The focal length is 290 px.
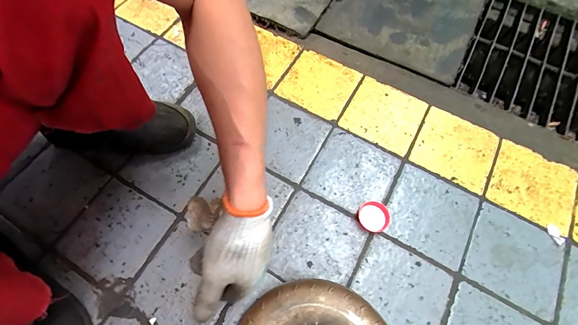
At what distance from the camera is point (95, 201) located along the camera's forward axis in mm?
521

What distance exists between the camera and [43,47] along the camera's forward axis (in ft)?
0.739

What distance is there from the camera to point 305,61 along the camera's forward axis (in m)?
0.660

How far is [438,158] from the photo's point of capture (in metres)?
0.567

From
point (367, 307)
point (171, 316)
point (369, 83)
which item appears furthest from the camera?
point (369, 83)

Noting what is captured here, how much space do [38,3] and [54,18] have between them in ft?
0.049

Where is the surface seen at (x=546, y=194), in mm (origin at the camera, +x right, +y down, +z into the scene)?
(485, 60, 542)

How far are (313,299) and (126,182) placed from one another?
15.55 inches

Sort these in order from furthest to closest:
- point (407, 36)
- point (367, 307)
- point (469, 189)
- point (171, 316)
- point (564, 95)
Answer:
point (564, 95), point (407, 36), point (469, 189), point (171, 316), point (367, 307)

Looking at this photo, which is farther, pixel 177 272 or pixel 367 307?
pixel 177 272

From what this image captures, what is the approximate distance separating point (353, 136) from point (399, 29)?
1.144ft

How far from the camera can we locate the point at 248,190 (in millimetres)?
305

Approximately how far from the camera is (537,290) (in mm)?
470

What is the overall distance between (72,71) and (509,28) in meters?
1.024

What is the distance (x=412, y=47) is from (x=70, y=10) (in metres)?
0.714

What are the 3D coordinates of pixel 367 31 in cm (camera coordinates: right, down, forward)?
(20.3, -33.6, 73.8)

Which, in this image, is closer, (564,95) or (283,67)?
(283,67)

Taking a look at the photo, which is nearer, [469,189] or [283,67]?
[469,189]

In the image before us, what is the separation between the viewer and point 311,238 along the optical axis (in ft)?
1.642

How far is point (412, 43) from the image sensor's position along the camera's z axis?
0.721m

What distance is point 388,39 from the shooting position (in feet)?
2.382

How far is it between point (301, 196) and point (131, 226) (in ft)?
0.995

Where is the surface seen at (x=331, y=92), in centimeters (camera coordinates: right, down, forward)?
(9.3, -15.3, 62.6)
